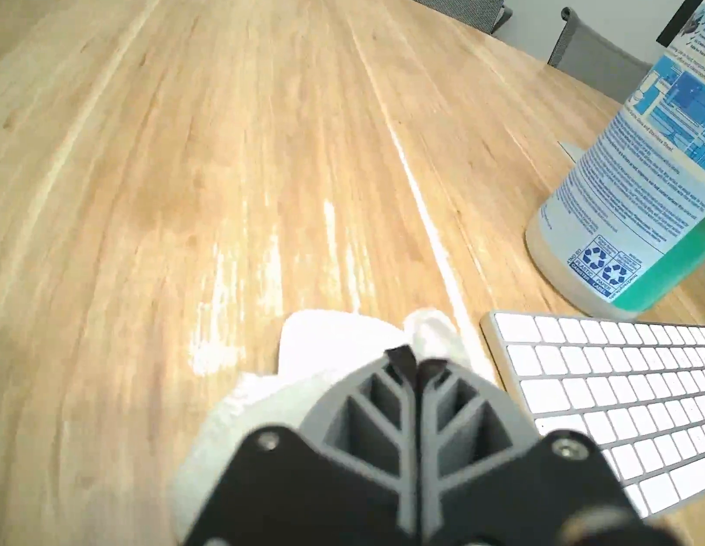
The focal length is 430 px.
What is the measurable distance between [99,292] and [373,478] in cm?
13.1

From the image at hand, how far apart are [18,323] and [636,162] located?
0.288 meters

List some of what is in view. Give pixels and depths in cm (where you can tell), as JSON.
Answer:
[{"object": "white disinfecting wipe", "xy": [227, 417]}, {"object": "white keyboard", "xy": [648, 394], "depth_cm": 21.5}]

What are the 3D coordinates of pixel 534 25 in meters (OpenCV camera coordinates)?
(0.933, -1.308, 1.973)

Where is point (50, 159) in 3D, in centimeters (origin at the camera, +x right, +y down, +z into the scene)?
(-14.0, -5.0, 18.7)

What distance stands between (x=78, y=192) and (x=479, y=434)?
18.6 centimetres

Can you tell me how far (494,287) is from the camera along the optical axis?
24.2 centimetres

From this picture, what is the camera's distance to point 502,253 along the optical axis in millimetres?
270

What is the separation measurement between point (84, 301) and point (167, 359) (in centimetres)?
3.7

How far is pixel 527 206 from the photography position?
0.332 meters

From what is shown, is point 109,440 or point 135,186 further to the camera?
point 135,186

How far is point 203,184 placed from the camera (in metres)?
0.213

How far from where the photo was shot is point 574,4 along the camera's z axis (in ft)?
5.613

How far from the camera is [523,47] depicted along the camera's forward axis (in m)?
2.049

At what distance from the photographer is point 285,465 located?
7.5 cm

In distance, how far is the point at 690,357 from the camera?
0.256 m

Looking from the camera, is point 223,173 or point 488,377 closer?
point 488,377

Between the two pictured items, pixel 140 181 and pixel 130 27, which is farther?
pixel 130 27
